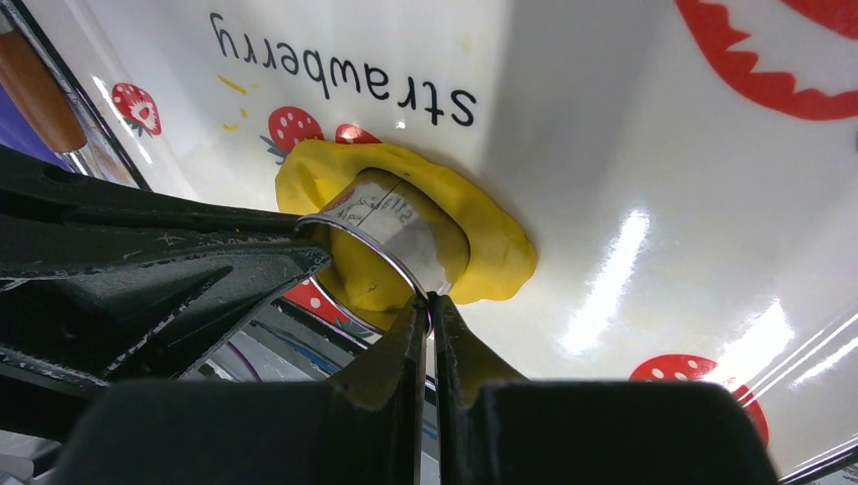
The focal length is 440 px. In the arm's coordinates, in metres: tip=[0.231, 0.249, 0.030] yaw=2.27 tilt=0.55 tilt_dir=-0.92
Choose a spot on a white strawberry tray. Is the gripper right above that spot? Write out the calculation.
White strawberry tray: pixel (645, 120)
Where the gripper would land: (452, 272)
Offset right in the picture ~ 0.042 m
Offset up in the picture ~ 0.068 m
Picture right, in the arm's axes = (cos(yaw), sin(yaw)) = (cos(2.27), sin(2.27)) = (-0.644, 0.765)
Picture up, in the arm's axes = (-sin(yaw), cos(yaw)) = (-0.765, -0.644)
Move = offset right * picture right + offset up * picture up = 0.042 * (-0.644, 0.765) + 0.068 * (-0.765, -0.644) = (-0.079, -0.012) m
Target = tip + move = (0.231, 0.249) + (-0.079, -0.012) = (0.152, 0.237) m
Distance to move = sqrt((-0.079)**2 + (-0.012)**2) = 0.080 m
Lined up (within 0.02 m)? 0.080 >= 0.02, so no
